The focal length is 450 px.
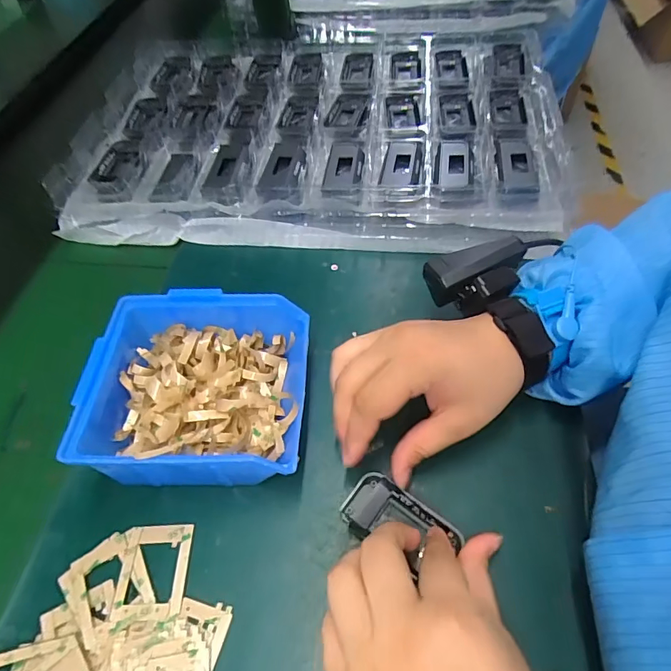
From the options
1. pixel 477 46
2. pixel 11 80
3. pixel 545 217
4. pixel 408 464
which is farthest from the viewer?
pixel 11 80

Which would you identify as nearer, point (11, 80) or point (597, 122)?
point (11, 80)

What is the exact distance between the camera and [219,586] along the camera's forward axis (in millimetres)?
277

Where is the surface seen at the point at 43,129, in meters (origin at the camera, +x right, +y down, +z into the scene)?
(-0.481, -0.341, 0.768)

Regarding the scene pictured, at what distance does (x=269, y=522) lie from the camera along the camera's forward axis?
0.29 m

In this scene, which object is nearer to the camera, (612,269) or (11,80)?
(612,269)

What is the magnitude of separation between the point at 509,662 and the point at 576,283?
0.22m

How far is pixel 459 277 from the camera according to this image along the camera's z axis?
303mm

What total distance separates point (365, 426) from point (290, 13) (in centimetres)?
63.8

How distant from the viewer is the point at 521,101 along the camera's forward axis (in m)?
0.47

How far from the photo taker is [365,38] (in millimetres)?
652

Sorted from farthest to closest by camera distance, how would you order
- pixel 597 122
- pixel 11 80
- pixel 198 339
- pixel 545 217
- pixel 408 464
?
1. pixel 597 122
2. pixel 11 80
3. pixel 545 217
4. pixel 198 339
5. pixel 408 464

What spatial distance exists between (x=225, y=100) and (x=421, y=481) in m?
0.48

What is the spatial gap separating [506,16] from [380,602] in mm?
738

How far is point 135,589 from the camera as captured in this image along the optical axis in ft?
0.91

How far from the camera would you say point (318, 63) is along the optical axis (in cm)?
56.1

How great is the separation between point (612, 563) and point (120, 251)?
1.565 ft

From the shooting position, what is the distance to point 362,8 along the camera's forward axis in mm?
619

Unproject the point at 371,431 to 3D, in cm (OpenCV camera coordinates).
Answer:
(2.2, 5.8, 27.1)

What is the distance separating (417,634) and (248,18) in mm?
830

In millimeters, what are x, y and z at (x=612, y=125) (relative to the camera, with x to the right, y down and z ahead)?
(982, -742, 1530)

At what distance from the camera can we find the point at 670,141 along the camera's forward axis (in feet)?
4.82
